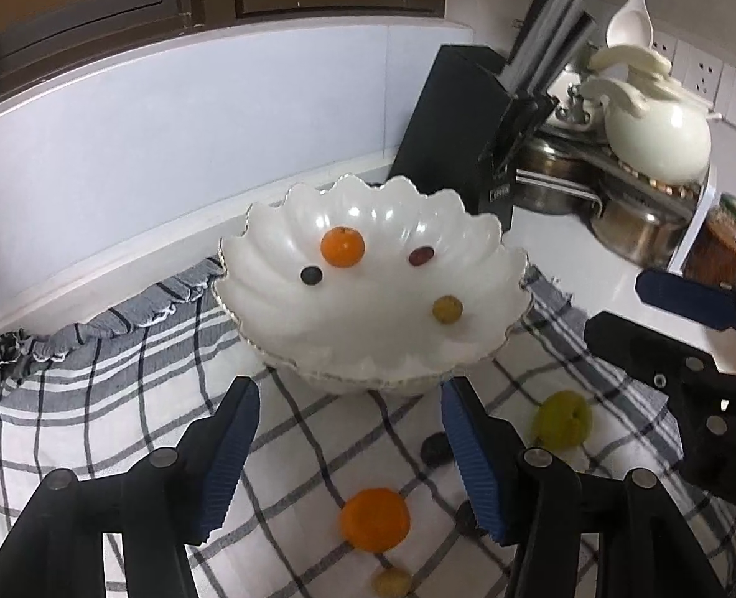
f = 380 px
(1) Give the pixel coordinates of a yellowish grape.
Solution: (447, 310)
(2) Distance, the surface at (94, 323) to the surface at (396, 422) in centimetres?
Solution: 32.4 cm
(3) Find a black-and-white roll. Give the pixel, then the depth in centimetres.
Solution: I'd need a view that shows the black-and-white roll, and this one doesn't.
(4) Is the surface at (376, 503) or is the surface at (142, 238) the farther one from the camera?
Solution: The surface at (142, 238)
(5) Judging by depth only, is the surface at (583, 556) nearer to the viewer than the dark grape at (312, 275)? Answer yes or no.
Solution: Yes
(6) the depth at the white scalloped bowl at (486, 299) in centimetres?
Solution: 35.5 cm
